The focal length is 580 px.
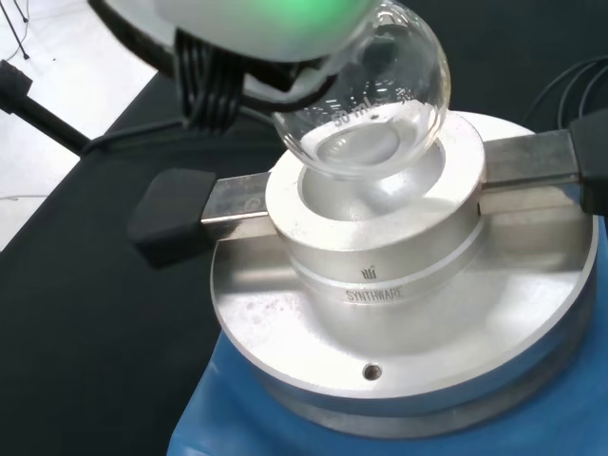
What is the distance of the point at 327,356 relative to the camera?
0.189 meters

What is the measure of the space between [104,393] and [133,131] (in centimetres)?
27.6

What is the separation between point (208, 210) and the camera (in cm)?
22.5

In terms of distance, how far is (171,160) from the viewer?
477 millimetres

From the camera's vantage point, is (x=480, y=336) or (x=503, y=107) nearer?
(x=480, y=336)

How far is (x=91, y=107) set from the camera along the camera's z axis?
2282mm

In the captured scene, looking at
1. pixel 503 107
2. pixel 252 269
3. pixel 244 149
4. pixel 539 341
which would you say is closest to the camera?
pixel 539 341

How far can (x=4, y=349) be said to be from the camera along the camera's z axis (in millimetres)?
371

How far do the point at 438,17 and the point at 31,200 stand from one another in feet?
5.728

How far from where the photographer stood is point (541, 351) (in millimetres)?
177

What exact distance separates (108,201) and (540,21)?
0.367 meters

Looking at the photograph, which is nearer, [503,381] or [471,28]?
[503,381]

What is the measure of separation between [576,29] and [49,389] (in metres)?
0.435

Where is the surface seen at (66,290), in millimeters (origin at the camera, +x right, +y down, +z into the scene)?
(-162, 41, 395)

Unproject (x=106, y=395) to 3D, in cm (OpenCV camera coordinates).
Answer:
(-10.9, 9.1, 31.9)

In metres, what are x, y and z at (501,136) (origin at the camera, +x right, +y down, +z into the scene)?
(0.075, -0.036, 0.226)

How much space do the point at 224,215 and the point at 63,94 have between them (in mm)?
2494

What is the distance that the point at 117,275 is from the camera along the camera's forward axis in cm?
39.0

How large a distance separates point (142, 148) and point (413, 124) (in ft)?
1.238

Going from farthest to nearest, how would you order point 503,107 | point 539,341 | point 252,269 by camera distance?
1. point 503,107
2. point 252,269
3. point 539,341

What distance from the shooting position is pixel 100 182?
0.485 meters

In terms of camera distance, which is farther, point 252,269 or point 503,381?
point 252,269

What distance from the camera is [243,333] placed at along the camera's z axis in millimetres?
206
